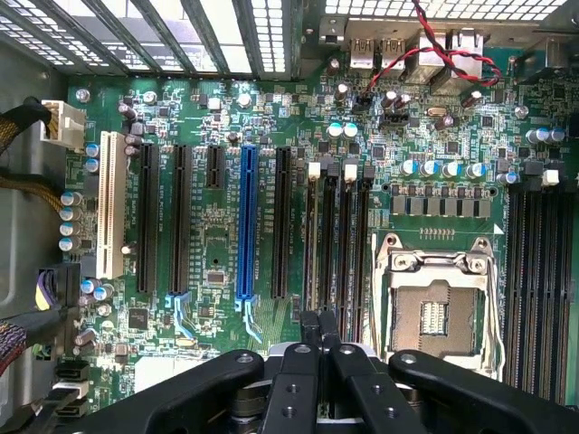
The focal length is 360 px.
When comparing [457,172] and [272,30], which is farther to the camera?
[457,172]

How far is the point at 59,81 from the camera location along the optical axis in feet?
0.710

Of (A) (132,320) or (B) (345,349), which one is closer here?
(B) (345,349)

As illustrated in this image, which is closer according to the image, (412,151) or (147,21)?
(147,21)

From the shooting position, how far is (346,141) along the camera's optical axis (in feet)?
0.714

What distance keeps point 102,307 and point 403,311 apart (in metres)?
0.183

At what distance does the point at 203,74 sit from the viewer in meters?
0.215

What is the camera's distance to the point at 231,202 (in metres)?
0.219

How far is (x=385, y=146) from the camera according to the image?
0.218 meters

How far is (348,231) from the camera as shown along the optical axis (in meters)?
0.216

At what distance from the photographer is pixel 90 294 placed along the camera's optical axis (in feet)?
0.703

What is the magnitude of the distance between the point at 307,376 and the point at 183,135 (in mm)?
172

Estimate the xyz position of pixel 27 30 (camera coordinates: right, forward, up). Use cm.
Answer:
(-12.4, 16.7, 9.0)

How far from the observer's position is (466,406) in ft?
0.284

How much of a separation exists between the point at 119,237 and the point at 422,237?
0.183 metres

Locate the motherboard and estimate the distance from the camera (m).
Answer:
[226,245], 0.219 m

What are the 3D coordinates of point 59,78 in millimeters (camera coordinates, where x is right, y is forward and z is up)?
(-141, 216, 88)

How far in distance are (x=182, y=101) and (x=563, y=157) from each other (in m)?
0.237
